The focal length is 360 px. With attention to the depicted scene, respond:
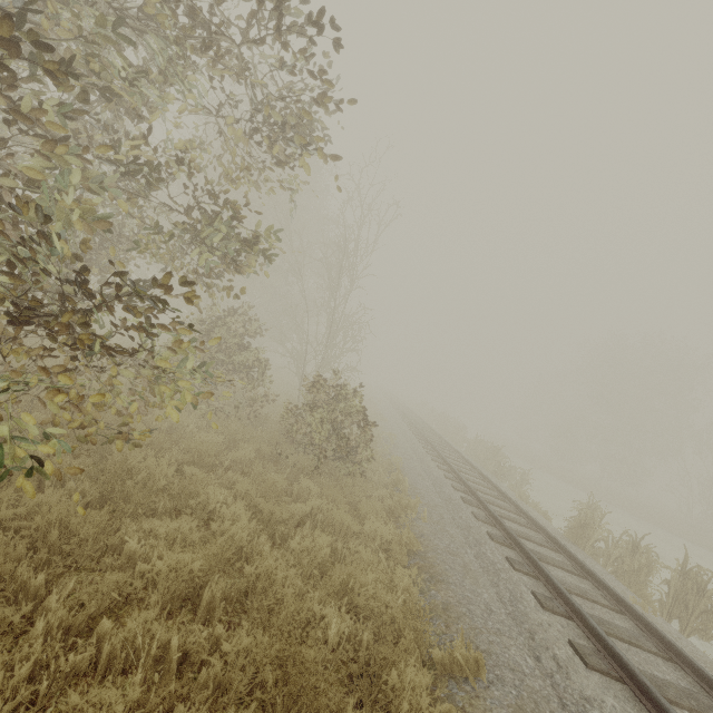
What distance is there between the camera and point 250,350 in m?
9.77

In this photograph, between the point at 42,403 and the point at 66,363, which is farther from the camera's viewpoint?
the point at 66,363

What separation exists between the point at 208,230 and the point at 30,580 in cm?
409

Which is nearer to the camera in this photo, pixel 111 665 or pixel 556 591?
pixel 111 665

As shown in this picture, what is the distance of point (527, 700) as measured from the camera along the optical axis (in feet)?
11.6

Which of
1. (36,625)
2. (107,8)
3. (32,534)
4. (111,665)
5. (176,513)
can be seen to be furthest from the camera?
(176,513)

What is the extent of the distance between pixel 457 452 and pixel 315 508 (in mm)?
11999

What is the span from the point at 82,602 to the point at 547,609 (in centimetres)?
580

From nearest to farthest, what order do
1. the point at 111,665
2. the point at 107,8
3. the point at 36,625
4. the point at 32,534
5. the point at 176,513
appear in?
1. the point at 36,625
2. the point at 111,665
3. the point at 32,534
4. the point at 107,8
5. the point at 176,513

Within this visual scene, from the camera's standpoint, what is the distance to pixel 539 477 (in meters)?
29.3

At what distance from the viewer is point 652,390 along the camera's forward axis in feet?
109

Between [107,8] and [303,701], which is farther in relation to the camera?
[107,8]

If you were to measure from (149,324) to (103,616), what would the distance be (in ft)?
8.92

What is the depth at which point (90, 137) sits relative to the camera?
4.88m

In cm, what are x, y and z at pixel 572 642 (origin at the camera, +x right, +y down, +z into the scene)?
(273, 361, 451)

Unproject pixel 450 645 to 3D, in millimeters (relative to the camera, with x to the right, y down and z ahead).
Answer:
(1081, 3320, 4094)

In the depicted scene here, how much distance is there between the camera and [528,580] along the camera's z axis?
19.6 ft

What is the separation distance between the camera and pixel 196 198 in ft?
16.2

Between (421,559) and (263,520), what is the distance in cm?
267

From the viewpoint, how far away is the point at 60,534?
369cm

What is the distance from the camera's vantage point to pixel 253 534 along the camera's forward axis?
467 cm
